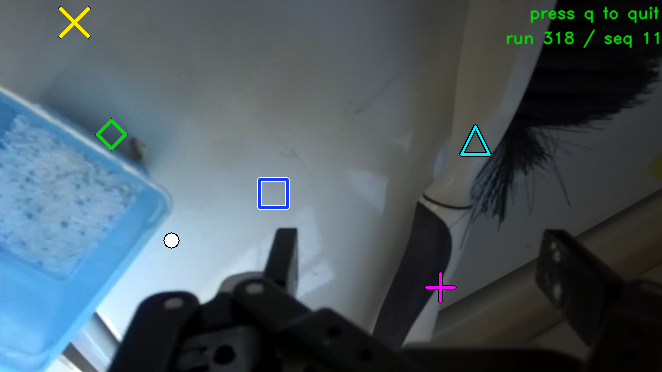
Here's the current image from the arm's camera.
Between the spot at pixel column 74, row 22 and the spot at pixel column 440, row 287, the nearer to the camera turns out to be the spot at pixel column 74, row 22.
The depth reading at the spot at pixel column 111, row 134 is 163 millimetres.
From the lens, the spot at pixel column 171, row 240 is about 181 millimetres away.
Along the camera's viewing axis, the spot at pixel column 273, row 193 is 186 millimetres out.
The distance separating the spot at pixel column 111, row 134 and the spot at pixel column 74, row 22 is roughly 38 millimetres.
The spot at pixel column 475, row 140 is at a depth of 175 millimetres.
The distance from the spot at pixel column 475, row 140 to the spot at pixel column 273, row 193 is 83 millimetres.
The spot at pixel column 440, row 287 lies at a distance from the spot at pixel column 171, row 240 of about 116 millimetres.
